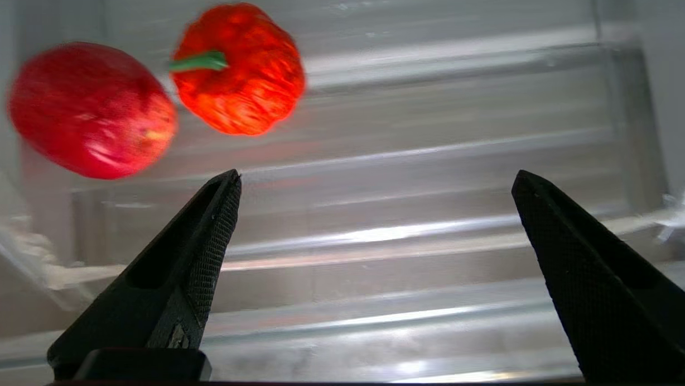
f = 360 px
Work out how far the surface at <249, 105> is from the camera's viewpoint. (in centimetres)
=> 21.4 centimetres
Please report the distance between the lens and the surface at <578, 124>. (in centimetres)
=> 25.3 centimetres
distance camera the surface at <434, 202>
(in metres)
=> 0.266 metres
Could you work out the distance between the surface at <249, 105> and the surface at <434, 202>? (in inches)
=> 5.8 inches
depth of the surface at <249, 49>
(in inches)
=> 8.2 inches
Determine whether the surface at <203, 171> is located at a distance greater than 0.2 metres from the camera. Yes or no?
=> yes
